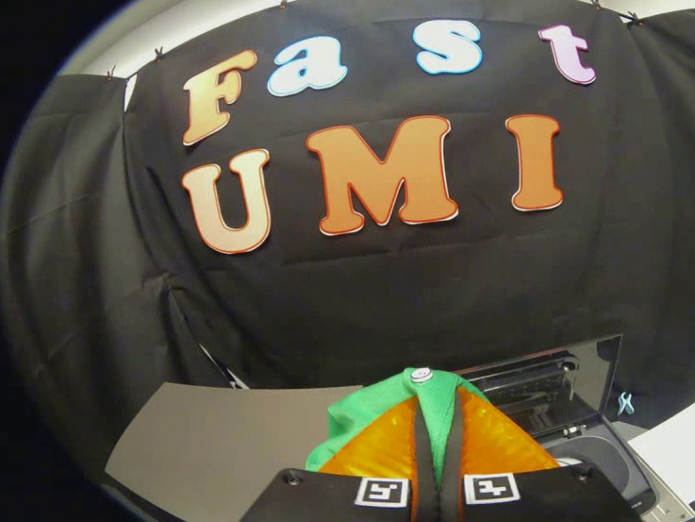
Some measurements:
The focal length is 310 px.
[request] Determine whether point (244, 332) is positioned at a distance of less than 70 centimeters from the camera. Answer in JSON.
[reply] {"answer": false}
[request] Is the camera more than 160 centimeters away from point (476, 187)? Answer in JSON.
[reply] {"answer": false}
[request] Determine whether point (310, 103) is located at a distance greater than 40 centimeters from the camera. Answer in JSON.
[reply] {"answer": true}
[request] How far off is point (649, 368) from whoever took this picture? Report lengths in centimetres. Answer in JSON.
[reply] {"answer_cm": 72.9}
